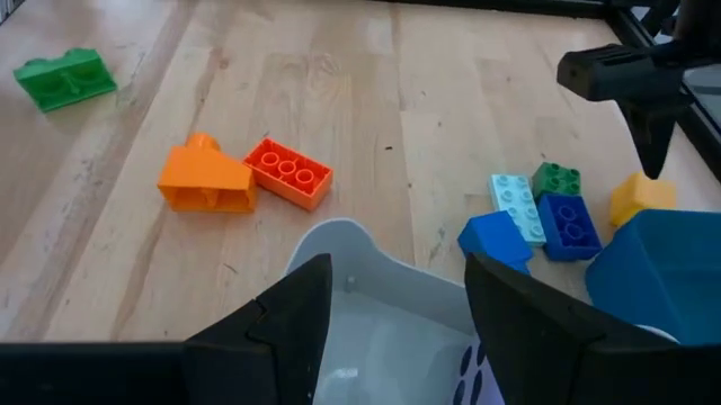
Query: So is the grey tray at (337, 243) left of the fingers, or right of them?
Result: From what I can see, left.
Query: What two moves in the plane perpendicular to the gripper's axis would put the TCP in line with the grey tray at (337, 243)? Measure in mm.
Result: The gripper should go 24mm to the left and 34mm down.
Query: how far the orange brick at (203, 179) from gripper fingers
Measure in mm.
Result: Around 195mm, I'd say.
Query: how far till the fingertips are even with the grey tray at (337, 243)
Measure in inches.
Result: 3.3in or so.
